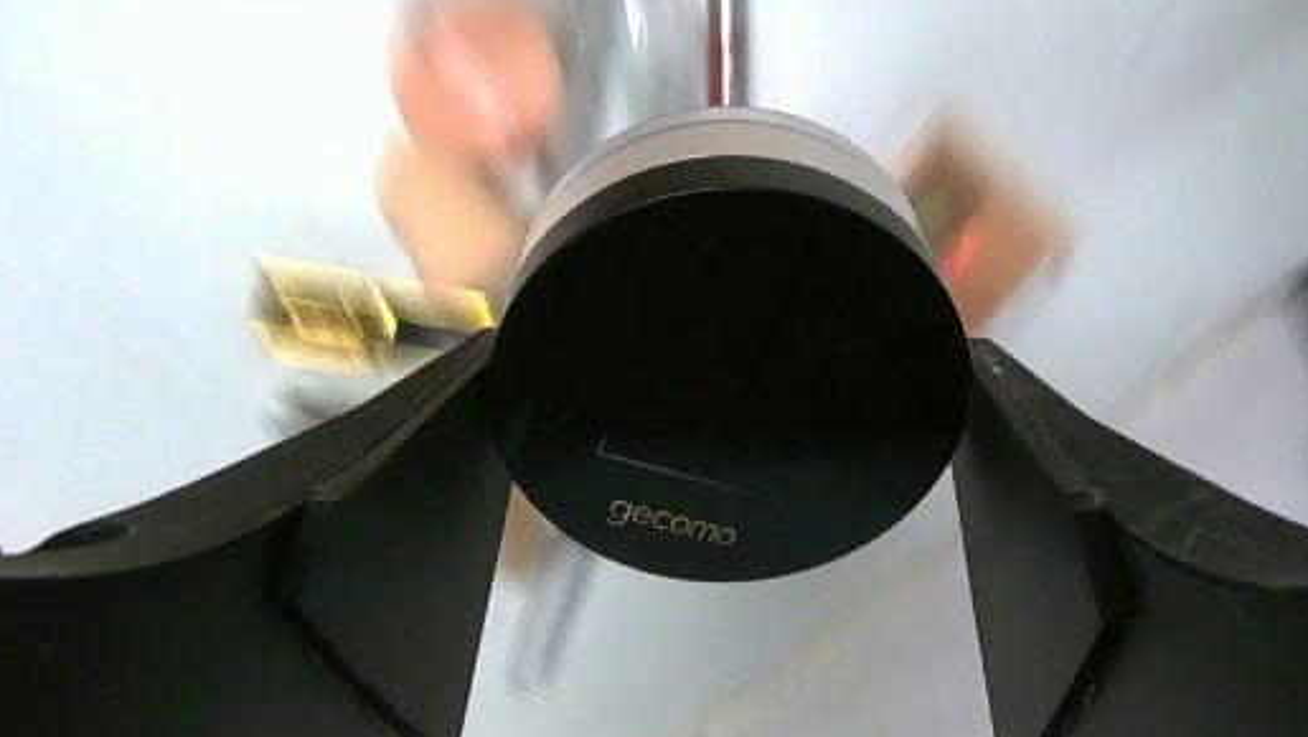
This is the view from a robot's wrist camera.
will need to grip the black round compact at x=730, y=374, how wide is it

The black round compact at x=730, y=374: about 6 centimeters.

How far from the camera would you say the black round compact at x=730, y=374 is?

13 centimeters, roughly.

